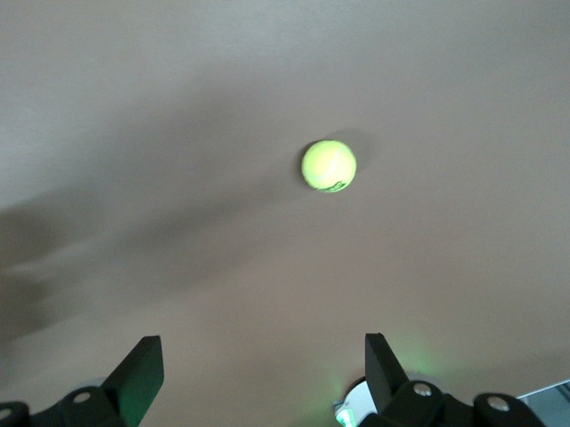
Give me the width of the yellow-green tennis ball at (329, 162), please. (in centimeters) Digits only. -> 7.0
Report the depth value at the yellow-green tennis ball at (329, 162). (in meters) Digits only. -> 0.427
